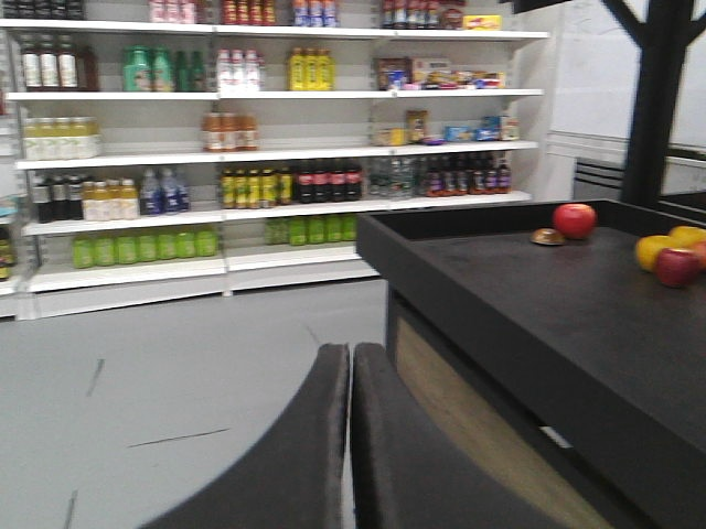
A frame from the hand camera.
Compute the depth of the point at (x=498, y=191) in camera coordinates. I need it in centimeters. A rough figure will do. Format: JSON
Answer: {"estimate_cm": 317}
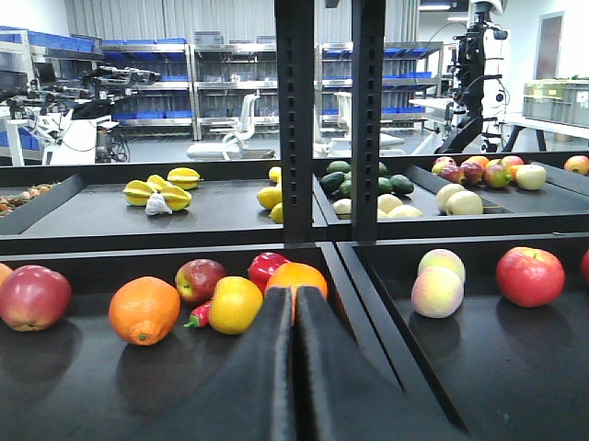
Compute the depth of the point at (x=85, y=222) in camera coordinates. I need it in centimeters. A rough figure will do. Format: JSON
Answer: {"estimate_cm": 116}
